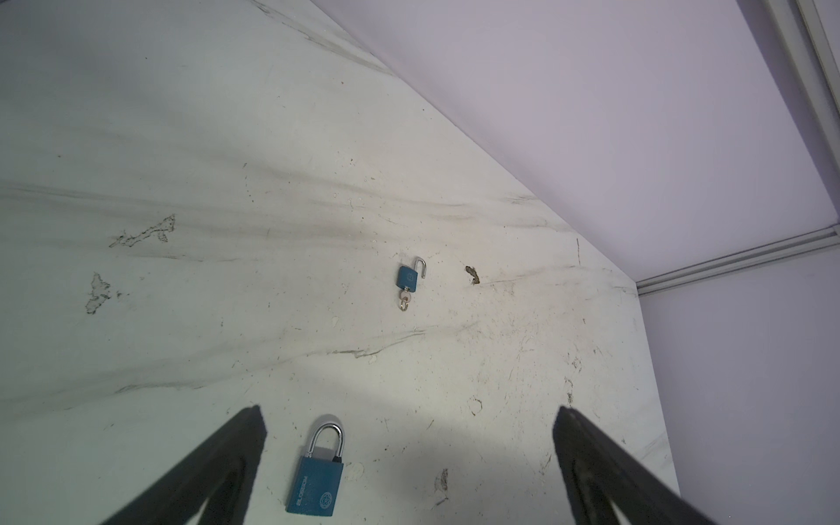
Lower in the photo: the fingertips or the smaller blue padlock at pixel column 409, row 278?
The fingertips are lower in the photo.

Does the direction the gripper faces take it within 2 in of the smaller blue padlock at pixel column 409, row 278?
no

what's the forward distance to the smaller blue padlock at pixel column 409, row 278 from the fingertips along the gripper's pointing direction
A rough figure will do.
26 cm along the approach axis.

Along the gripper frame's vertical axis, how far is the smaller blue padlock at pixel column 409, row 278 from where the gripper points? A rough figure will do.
It's 10 cm down.

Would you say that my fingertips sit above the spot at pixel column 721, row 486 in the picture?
Yes.

